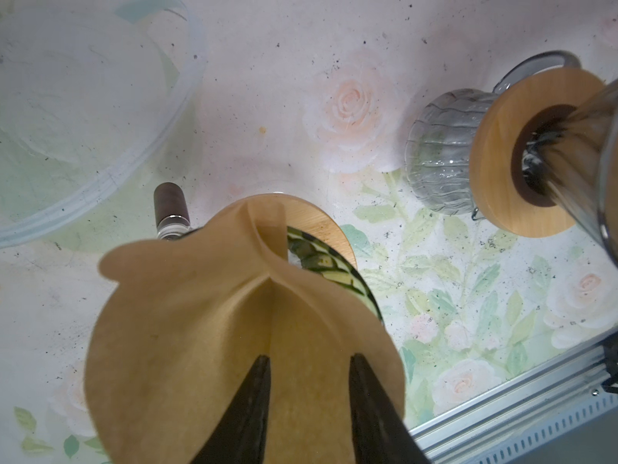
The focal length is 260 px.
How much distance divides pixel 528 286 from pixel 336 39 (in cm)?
34.5

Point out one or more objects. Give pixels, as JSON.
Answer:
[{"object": "green dripper", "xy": [325, 261]}]

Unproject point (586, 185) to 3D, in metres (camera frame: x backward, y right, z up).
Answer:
(-0.110, 0.119, 0.019)

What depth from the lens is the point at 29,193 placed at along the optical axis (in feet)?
0.770

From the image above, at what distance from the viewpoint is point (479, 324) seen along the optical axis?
0.325 meters

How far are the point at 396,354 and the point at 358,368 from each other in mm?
15

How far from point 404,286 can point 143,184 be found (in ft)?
0.942

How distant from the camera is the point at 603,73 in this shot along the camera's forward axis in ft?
0.877

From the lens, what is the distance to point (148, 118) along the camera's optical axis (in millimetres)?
231

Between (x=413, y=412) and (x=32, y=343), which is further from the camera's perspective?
(x=413, y=412)

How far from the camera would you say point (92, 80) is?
21.9 cm

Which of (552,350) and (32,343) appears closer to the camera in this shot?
(32,343)

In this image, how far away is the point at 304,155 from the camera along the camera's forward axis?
25.3 cm

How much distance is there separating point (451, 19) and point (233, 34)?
0.203 metres

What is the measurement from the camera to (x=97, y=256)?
254 mm

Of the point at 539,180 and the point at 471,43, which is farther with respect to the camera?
the point at 471,43

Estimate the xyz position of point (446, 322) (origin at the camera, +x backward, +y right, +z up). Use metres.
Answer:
(-0.318, 0.167, -0.102)

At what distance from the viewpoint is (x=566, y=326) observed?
34.1 cm
